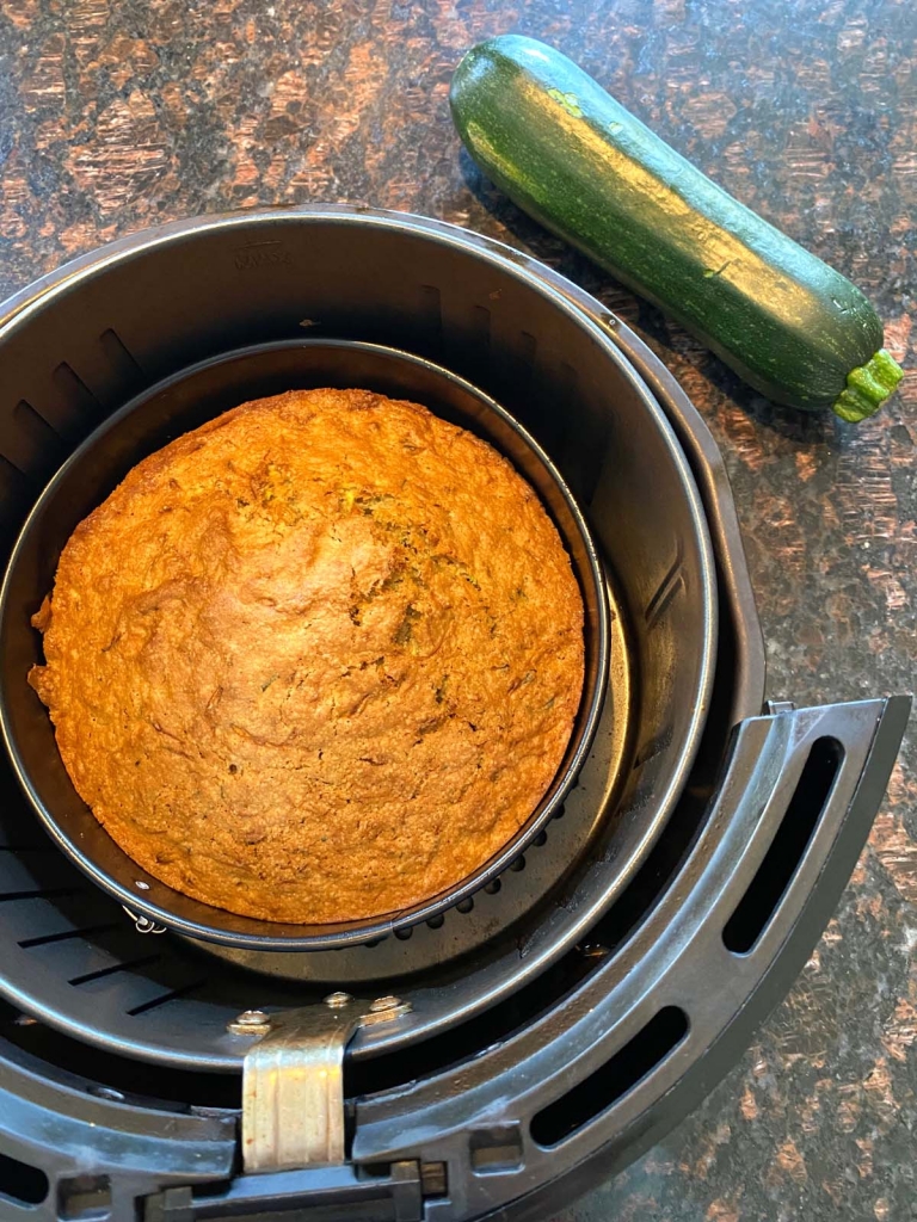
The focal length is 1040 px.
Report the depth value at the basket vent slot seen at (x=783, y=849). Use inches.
10.8 inches.

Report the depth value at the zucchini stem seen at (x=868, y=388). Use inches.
14.5 inches.

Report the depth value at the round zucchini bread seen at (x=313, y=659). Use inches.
13.1 inches.

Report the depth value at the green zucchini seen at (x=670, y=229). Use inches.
14.4 inches.

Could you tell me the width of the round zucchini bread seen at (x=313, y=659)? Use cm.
roughly 17.8 centimeters

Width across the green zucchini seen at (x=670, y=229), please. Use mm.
That'd be about 48 millimeters.

